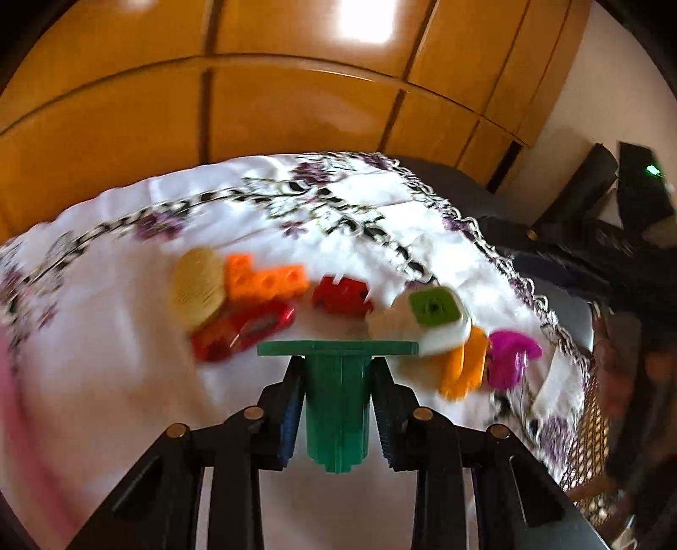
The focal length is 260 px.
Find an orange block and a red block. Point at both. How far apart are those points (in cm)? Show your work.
Orange block: at (265, 276), depth ≈ 18.9 cm
Red block: at (342, 295), depth ≈ 20.4 cm
Offset across the image ≈ 6.0 cm
Depth offset = 20.4 - 18.9 = 1.5 cm
Straight-line distance = √(offset across the image² + depth offset²) = √(6.0² + 1.5²) = 6.2 cm
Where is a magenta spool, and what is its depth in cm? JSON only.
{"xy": [507, 360], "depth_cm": 18.0}
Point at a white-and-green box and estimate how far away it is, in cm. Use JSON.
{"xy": [435, 317], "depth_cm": 17.1}
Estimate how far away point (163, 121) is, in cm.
24.4
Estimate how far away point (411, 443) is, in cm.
6.5
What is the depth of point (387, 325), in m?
0.176
